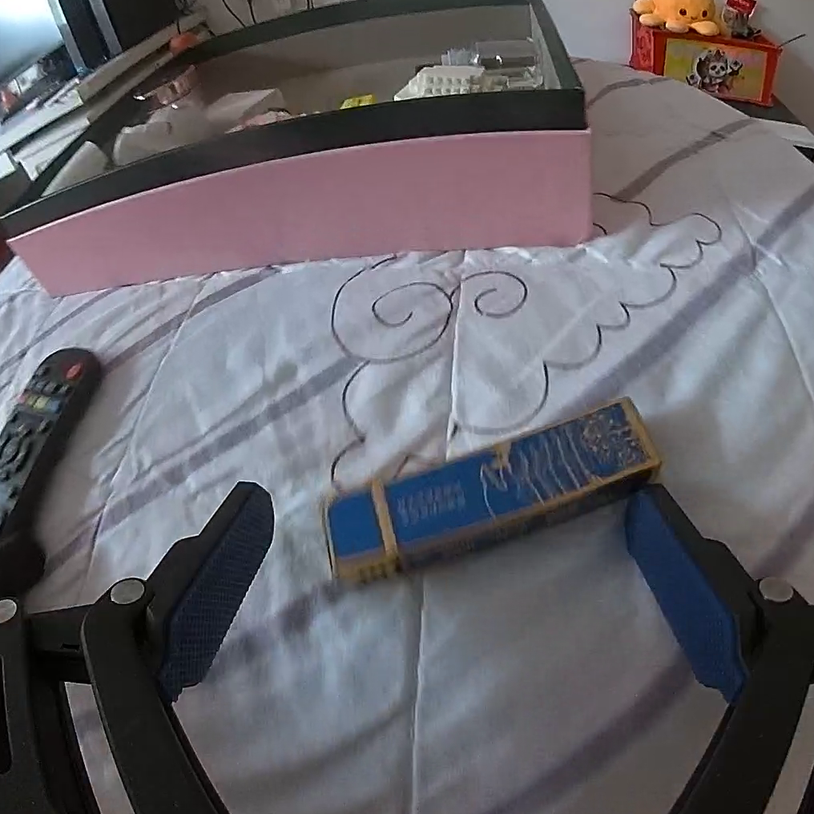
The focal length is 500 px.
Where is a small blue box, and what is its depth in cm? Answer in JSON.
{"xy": [568, 469], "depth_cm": 10.5}
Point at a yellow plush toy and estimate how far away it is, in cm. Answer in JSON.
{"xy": [679, 6], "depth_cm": 73.9}
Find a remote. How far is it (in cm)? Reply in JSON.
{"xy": [56, 396], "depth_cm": 14.6}
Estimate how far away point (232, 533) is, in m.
0.090
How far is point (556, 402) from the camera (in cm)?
12.9
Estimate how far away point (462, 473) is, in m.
0.108
